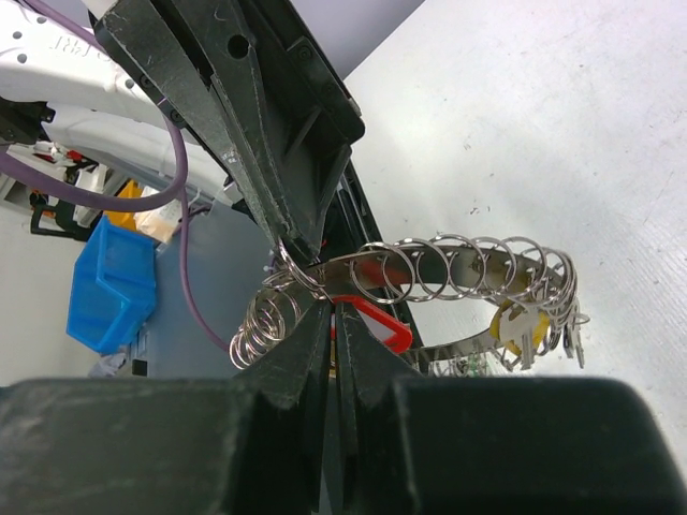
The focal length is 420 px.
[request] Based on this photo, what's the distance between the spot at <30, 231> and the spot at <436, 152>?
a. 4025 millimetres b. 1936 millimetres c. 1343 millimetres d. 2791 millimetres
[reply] b
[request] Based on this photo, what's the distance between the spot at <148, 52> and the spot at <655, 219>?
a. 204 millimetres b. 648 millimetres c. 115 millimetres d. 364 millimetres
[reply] d
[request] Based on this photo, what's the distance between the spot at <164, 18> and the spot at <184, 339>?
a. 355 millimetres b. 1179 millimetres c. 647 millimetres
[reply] c
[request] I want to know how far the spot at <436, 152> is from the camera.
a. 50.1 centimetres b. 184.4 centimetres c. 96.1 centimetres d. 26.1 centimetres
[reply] a
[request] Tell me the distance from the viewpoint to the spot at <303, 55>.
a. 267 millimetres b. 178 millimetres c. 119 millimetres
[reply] b
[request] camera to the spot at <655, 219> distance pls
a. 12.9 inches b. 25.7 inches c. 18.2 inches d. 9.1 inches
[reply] a
